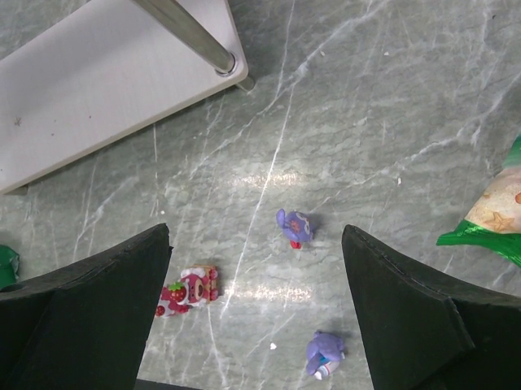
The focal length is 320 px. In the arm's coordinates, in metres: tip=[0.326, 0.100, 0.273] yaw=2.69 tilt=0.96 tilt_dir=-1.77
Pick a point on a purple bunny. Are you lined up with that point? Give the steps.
Purple bunny: pixel (326, 345)
Going straight down, the gripper lands at: (337, 217)
Offset right in the image ~ -0.006 m
Offset up in the image ~ -0.139 m
Image right, in the arm's axes = (cos(yaw), sin(yaw)) = (cos(2.69), sin(2.69)) = (-0.900, 0.436)
Image up, in the arm's axes = (-sin(yaw), cos(yaw)) = (-0.436, -0.900)
Move = offset right * image right + offset up * image up = -0.006 * (-0.900, 0.436) + (-0.139) * (-0.436, -0.900) = (0.066, 0.122) m
New position = tip + move = (0.326, 0.100) + (0.066, 0.122) = (0.392, 0.222) m
Length of the move = sqrt(0.066**2 + 0.122**2) = 0.139 m
Lined up (within 0.02 m)? 0.139 >= 0.02, so no
